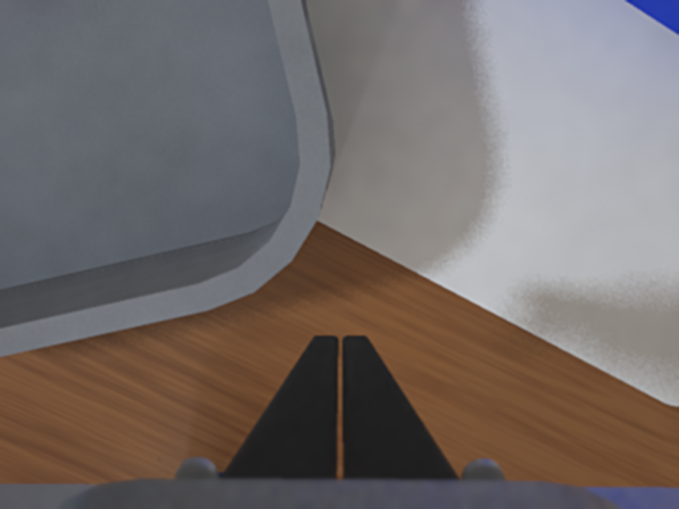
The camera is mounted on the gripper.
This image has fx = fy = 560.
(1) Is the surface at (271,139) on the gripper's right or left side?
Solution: left
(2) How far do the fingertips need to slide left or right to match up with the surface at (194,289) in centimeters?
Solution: 3.9 centimeters left
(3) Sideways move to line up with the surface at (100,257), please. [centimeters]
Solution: 9.9 centimeters left
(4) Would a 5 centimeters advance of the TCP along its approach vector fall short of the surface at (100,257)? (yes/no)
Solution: yes
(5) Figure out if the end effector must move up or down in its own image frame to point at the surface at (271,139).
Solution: up
